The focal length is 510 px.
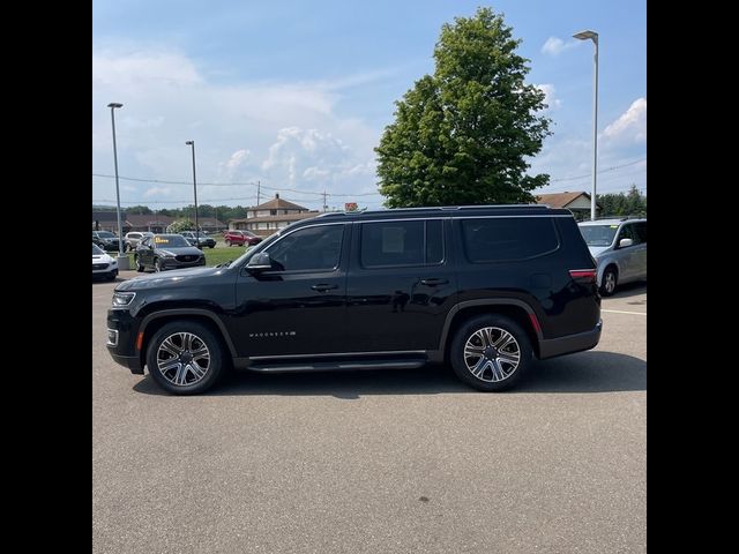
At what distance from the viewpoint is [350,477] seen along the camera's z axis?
3510 millimetres

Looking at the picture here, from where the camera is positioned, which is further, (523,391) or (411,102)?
(411,102)

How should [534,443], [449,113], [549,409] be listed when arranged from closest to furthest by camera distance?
[534,443], [549,409], [449,113]

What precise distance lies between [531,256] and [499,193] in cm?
1788

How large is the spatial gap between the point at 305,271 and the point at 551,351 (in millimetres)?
2733

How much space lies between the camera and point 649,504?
2033mm

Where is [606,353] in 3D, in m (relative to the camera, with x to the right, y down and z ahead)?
(3.18, 1.03, 6.88)

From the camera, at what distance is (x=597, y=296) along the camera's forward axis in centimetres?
556

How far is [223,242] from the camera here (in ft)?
228

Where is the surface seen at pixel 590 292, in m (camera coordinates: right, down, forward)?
(2.36, 0.17, 5.48)

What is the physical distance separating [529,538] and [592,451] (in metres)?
1.32

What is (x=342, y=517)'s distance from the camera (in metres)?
3.01

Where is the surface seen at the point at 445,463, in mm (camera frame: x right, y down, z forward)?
(543, 1340, 3688)

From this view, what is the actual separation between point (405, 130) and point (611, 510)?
2228 centimetres

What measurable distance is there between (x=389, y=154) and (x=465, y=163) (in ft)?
13.8

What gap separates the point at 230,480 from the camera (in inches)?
138

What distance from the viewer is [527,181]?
2317cm

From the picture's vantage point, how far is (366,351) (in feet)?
17.8

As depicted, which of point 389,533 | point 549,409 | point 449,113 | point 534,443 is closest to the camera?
point 389,533

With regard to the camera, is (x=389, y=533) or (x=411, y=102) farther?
(x=411, y=102)

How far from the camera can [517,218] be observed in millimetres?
5637

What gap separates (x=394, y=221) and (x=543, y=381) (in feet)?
8.01
